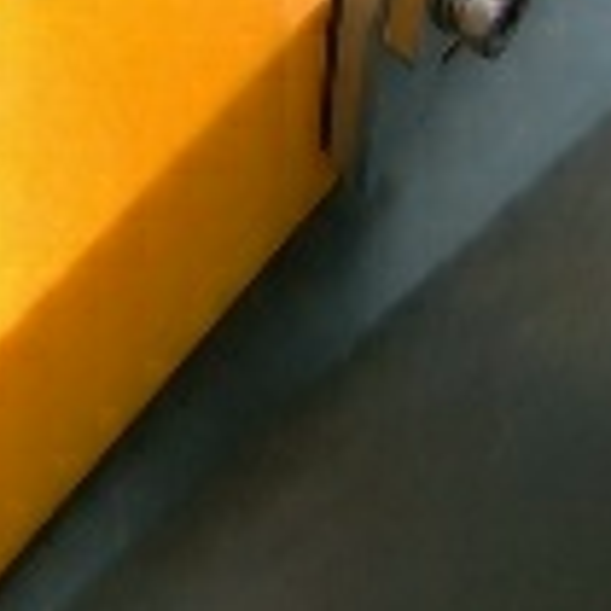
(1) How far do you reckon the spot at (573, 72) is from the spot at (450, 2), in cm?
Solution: ~7.1 cm
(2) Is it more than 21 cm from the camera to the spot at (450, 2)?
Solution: no
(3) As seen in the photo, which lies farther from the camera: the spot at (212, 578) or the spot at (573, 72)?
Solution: the spot at (573, 72)
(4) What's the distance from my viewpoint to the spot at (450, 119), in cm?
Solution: ~16.4 cm
